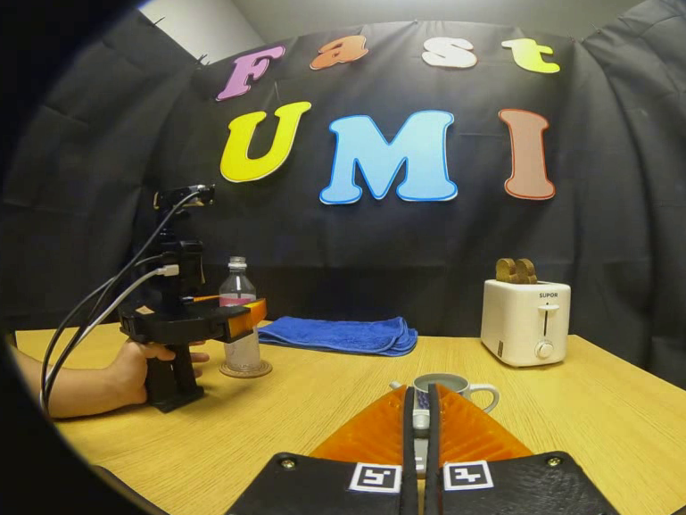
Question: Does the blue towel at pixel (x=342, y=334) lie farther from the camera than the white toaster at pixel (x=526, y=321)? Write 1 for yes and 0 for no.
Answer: 1

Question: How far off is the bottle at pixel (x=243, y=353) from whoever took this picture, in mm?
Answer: 384 millimetres

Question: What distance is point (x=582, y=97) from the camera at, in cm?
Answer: 50.6 centimetres

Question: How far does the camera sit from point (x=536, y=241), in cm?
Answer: 56.7 centimetres

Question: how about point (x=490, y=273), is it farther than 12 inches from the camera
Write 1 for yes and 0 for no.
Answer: 1

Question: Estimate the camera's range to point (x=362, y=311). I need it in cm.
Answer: 69.5 centimetres

